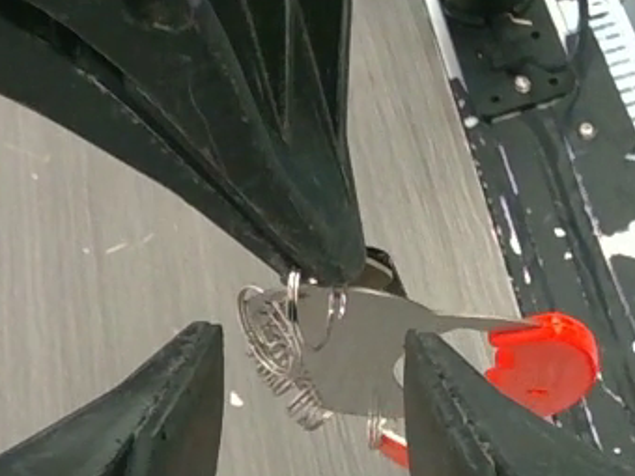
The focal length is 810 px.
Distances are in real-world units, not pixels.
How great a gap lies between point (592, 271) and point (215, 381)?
1.334 feet

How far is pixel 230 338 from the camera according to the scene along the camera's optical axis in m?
0.55

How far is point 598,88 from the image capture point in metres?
0.54

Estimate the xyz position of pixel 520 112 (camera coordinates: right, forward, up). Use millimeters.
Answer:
(138, 548, 85)

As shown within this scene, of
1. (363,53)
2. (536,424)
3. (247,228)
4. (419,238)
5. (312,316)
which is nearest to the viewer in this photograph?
(536,424)

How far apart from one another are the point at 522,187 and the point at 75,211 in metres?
0.33

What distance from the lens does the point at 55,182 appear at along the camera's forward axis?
0.64 meters

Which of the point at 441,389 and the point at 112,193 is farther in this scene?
the point at 112,193

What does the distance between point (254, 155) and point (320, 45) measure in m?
0.04

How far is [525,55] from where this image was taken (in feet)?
1.82

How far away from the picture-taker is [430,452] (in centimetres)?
10.9

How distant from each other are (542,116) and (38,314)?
387mm

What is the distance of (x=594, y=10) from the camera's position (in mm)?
563

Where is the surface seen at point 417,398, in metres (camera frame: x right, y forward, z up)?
(0.015, 0.122, -0.024)

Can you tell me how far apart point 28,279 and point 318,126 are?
1.668ft

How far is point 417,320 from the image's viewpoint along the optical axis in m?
0.19

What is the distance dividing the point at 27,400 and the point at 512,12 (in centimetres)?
43.7

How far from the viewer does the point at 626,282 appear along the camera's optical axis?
0.49 m

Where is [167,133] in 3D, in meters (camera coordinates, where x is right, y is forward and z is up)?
(-0.023, 0.125, 0.016)

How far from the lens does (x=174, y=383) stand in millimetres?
111

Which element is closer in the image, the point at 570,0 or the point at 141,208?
the point at 570,0

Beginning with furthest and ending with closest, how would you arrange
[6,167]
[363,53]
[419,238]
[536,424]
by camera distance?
[6,167] → [363,53] → [419,238] → [536,424]

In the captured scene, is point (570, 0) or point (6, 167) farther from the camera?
point (6, 167)
